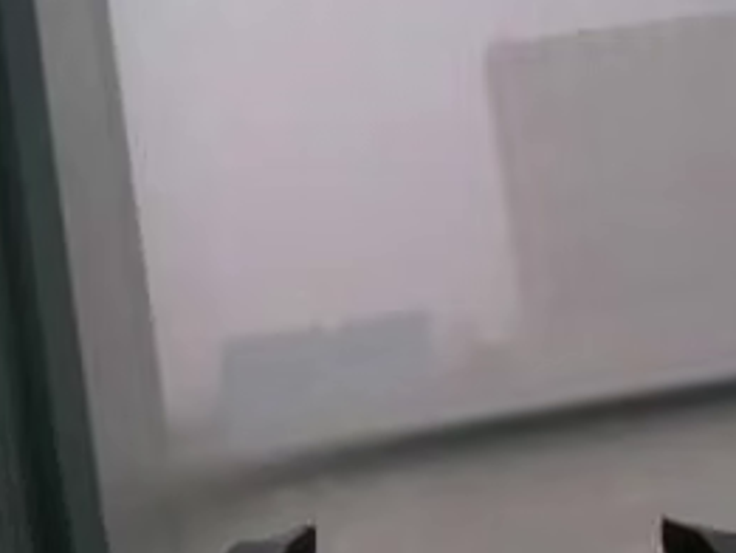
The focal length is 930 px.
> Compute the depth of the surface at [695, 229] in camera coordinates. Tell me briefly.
89.1 cm, roughly.
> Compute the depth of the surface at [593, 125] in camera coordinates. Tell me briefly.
91.0 cm, roughly.
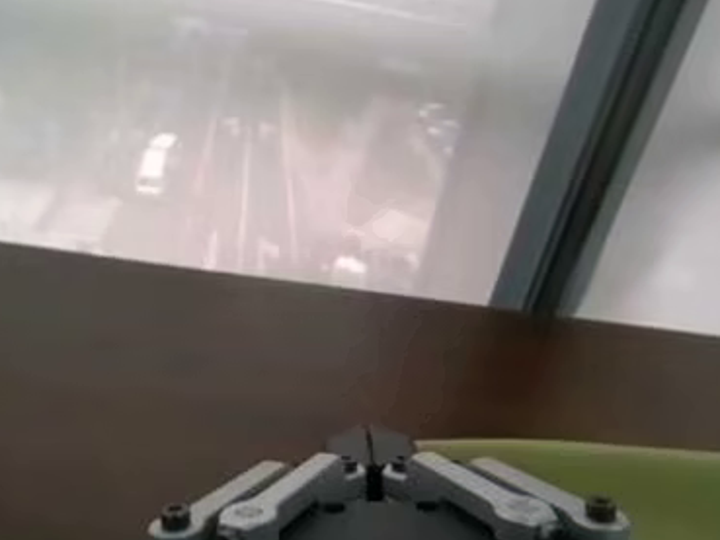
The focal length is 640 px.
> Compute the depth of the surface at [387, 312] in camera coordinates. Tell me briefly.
43.7 cm, roughly.
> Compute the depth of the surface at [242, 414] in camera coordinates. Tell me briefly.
32.4 cm, roughly.
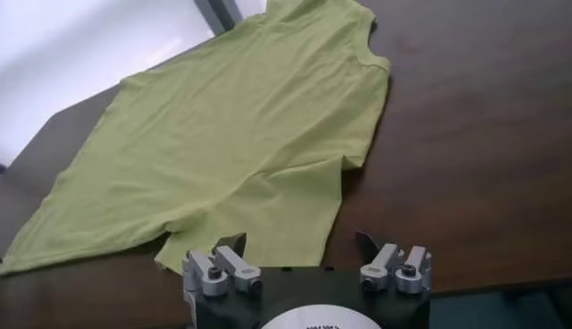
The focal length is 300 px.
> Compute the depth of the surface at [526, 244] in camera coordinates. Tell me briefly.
17.6 cm, roughly.
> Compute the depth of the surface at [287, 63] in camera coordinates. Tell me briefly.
42.1 cm, roughly.
